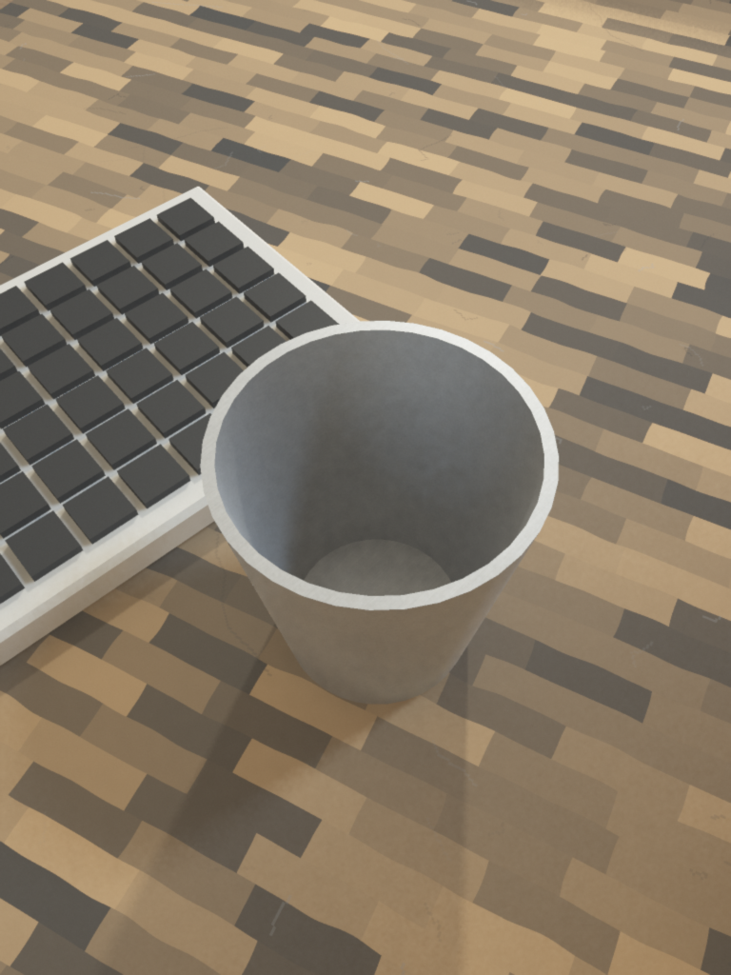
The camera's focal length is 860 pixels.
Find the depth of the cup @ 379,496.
Around 25.2 centimeters

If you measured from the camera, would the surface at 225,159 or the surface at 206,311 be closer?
The surface at 206,311

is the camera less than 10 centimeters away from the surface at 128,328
No

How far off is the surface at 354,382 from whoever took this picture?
Around 21.9 centimeters

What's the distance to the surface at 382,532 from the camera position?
Around 26.4 centimeters

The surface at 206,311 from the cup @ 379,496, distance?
Around 10.5 centimeters

